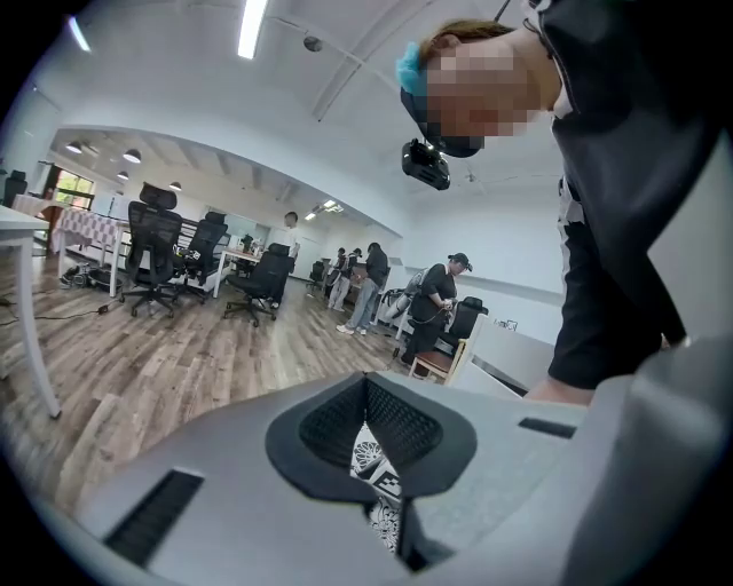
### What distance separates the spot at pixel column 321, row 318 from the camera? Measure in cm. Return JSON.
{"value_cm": 303.3}

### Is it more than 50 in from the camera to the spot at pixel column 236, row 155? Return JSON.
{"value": true}

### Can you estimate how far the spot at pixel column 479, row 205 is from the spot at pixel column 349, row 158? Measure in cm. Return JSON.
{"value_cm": 258.2}

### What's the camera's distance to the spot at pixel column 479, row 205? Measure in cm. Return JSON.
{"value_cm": 266.0}

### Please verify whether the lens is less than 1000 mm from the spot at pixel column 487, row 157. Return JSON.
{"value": false}

